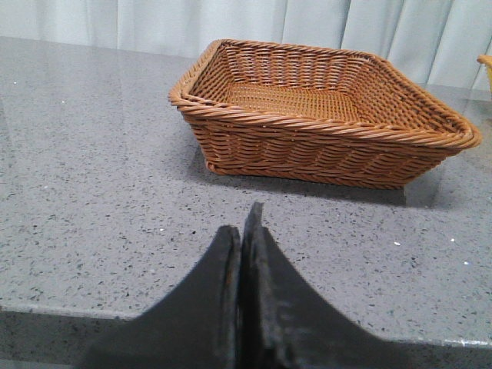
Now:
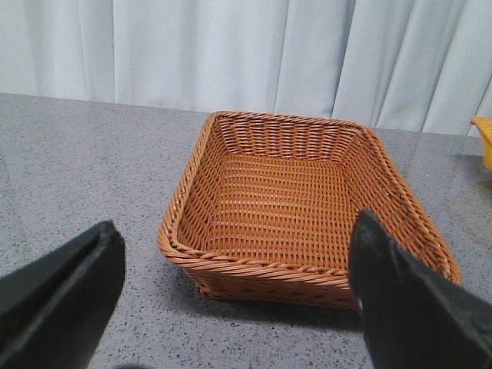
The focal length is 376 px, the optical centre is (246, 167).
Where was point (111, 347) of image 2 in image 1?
[119, 200]
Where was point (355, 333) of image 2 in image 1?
[371, 204]
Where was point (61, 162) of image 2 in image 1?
[63, 82]
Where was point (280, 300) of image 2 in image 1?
[292, 175]
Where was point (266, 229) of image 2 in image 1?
hidden
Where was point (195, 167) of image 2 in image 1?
[203, 65]
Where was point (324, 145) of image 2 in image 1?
[331, 76]
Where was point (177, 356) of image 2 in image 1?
[189, 209]
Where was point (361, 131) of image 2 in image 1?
[370, 59]
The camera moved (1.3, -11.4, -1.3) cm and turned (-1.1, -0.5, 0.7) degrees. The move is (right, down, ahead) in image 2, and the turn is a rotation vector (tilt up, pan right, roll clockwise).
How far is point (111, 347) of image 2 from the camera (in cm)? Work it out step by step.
Same point in image 1: (119, 200)
Lens distortion: small
With the camera's turn undone = (119, 200) rotated by (1.1, 0.5, -0.7) degrees = (123, 194)
Disparity in y = 194 - 347 = -153 px
Pixels from centre = 194 - 167 = 27 px
Depth = (focal length * move down - pixels from centre * move ahead) / disparity = (376 * (-11.4) - 27 * (-1.3)) / (-153) = (-4286.4 - (-35.1)) / (-153) = -4251.3 / (-153) = 27.8 cm
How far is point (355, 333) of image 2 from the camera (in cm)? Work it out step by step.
Same point in image 1: (371, 204)
Lens distortion: small
With the camera's turn undone = (371, 204) rotated by (1.1, 0.5, -0.7) degrees = (375, 195)
Disparity in y = 195 - 333 = -138 px
Pixels from centre = 195 - 167 = 28 px
Depth = (focal length * move down - pixels from centre * move ahead) / disparity = (376 * (-11.4) - 28 * (-1.3)) / (-138) = (-4286.4 - (-36.4)) / (-138) = -4250 / (-138) = 30.8 cm
